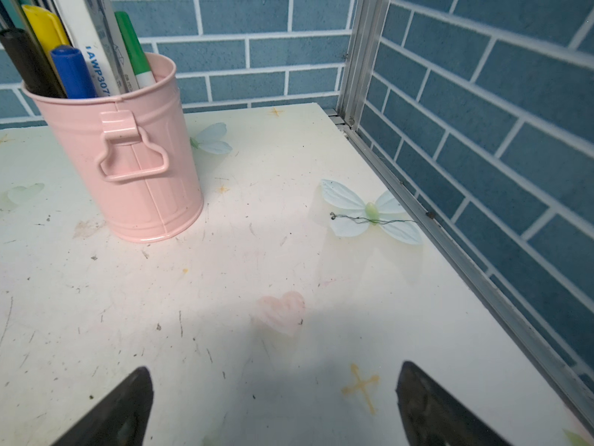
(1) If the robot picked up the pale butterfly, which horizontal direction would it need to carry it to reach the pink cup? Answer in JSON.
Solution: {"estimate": "left"}
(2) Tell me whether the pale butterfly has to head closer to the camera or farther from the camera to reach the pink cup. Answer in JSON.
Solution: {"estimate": "closer"}
